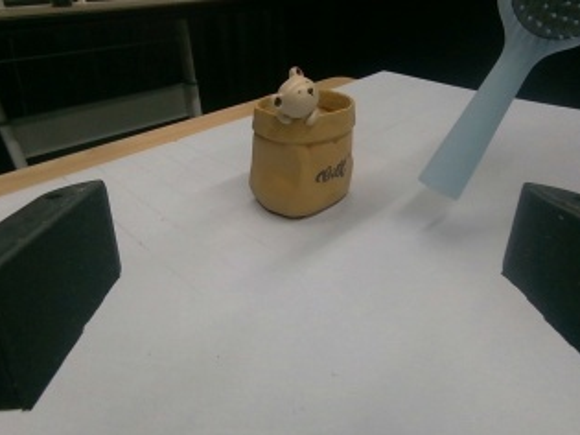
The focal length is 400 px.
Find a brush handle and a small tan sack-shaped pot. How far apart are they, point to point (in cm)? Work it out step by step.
Brush handle: pixel (446, 174), depth ~ 27.7 cm
Small tan sack-shaped pot: pixel (302, 159), depth ~ 28.1 cm
Offset in the image plane ~ 10.0 cm
Depth offset = 28.1 - 27.7 = 0.4 cm
Straight-line distance = sqrt(offset in the image plane**2 + depth offset**2) = sqrt(10.0**2 + 0.4**2) = 10.0 cm
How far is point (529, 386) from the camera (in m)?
0.184
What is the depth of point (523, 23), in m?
0.238
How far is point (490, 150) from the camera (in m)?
0.413
